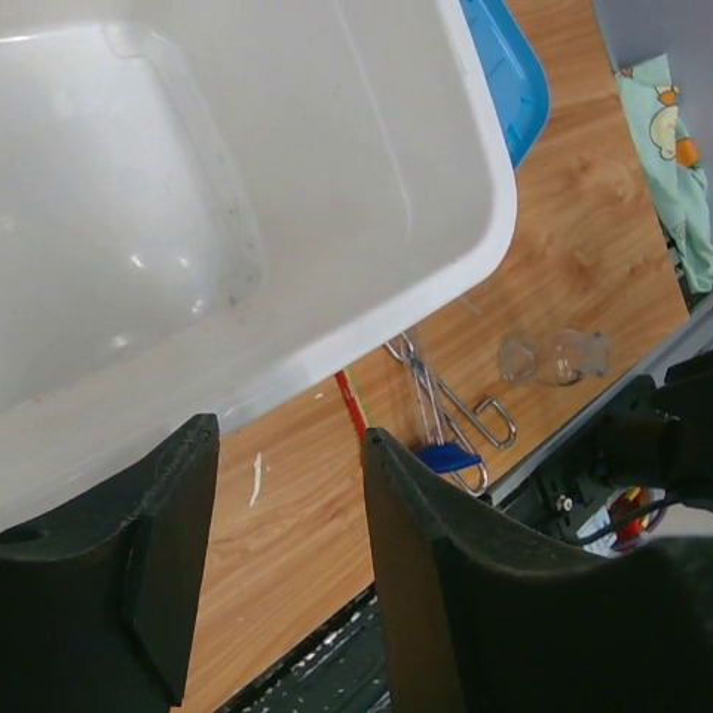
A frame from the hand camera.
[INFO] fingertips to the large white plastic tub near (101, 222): 235mm
